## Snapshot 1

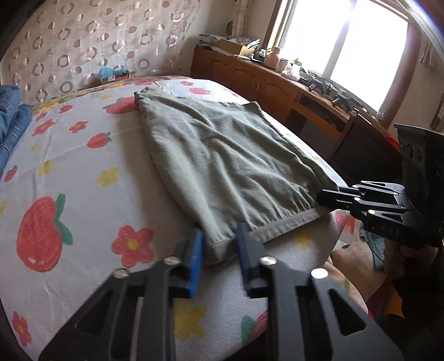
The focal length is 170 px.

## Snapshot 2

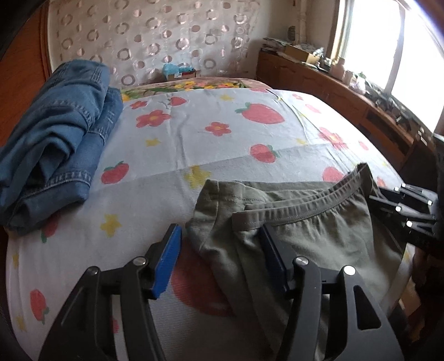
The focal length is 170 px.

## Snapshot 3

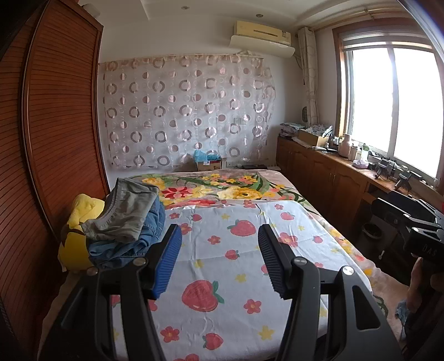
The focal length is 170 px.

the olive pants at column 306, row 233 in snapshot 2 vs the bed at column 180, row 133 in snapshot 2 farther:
The bed
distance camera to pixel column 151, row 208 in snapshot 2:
13 centimetres
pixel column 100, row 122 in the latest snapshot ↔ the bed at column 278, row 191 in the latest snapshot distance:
220 centimetres
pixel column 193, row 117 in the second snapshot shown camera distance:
24 centimetres
